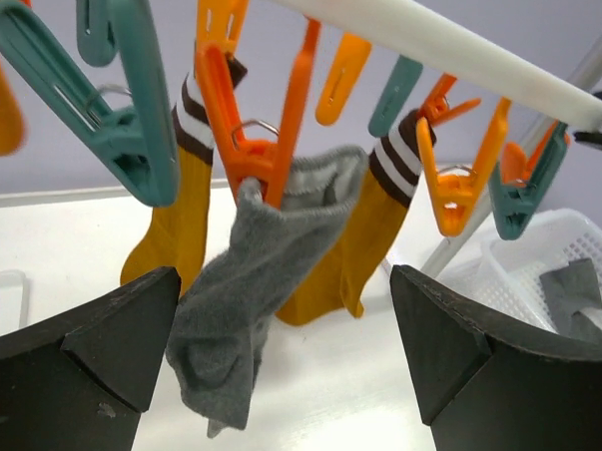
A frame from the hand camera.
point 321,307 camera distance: 48.3 centimeters
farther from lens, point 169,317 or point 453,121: Point 453,121
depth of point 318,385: 47.3 centimeters
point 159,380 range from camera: 43.4 centimeters
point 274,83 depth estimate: 55.6 centimeters
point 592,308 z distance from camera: 63.4 centimeters
